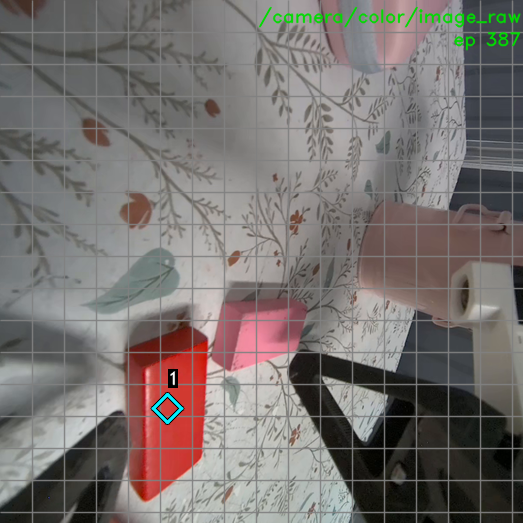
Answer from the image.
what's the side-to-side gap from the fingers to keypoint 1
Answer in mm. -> Left: 41mm.
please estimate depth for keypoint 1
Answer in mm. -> Around 111mm.
